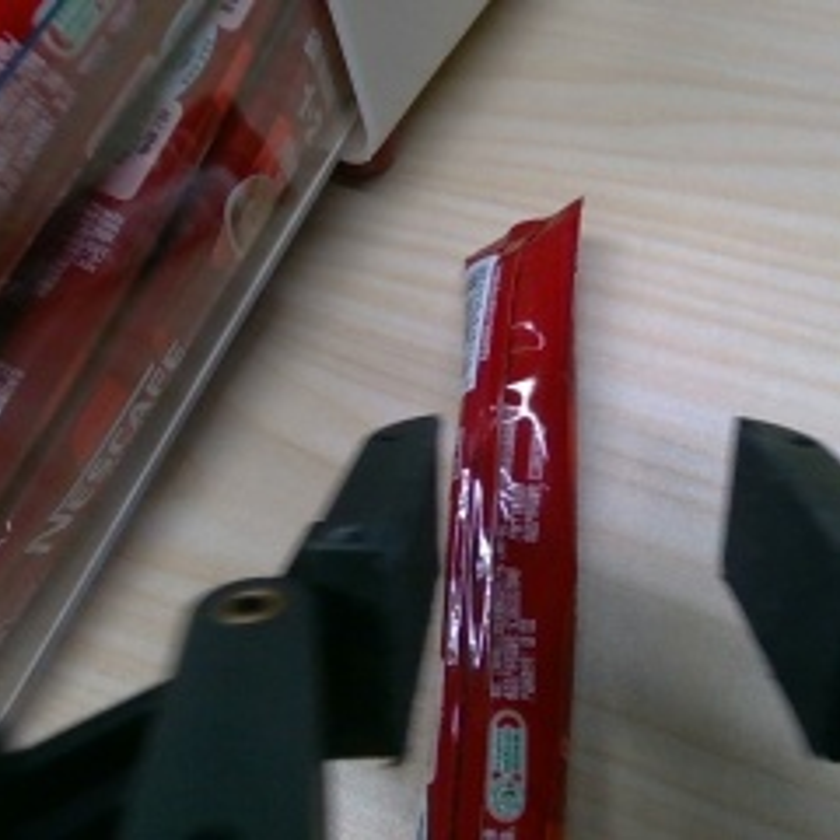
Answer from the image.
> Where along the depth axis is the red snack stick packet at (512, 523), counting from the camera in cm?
12 cm.
